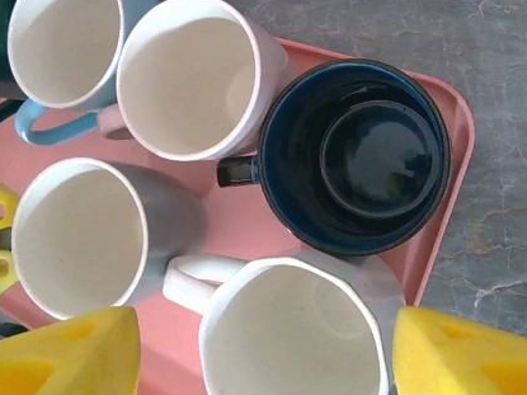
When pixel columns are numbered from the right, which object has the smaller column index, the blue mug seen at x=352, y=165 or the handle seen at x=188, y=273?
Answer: the blue mug
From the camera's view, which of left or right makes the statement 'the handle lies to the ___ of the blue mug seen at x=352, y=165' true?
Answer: left
